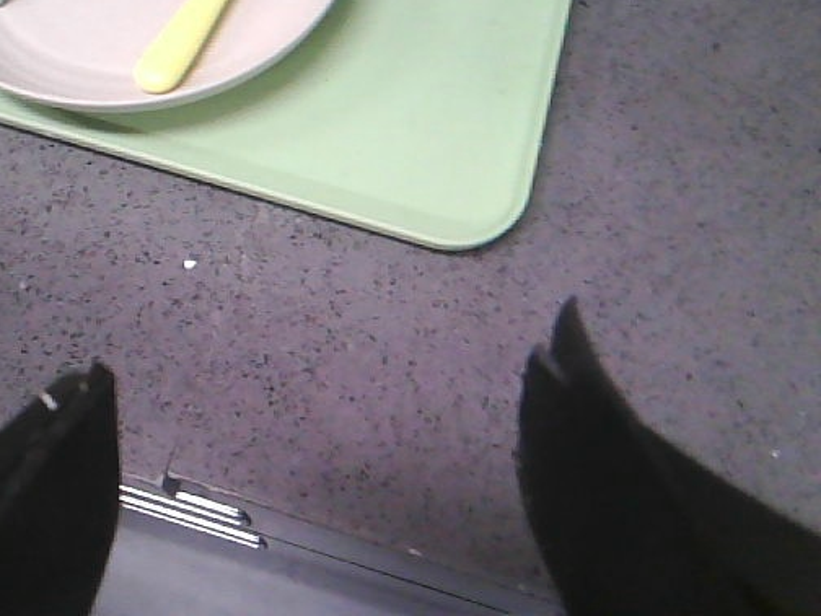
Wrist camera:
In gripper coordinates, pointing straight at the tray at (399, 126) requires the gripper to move down.
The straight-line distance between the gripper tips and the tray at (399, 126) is 265 millimetres.
